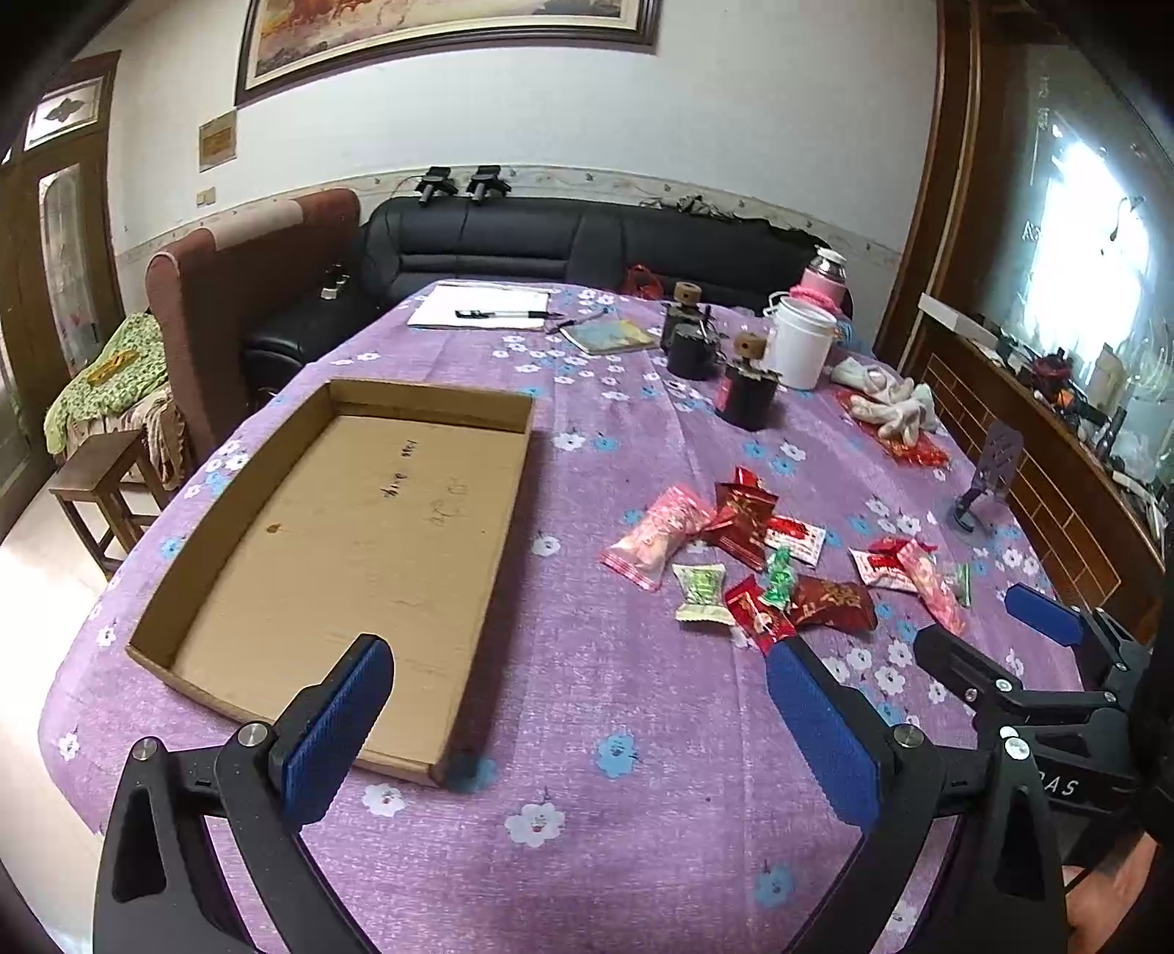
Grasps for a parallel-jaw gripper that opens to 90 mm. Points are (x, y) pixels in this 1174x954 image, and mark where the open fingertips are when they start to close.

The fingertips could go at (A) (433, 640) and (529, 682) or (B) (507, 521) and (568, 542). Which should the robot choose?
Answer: A

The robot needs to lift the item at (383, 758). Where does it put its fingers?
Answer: [[462, 624], [513, 643]]

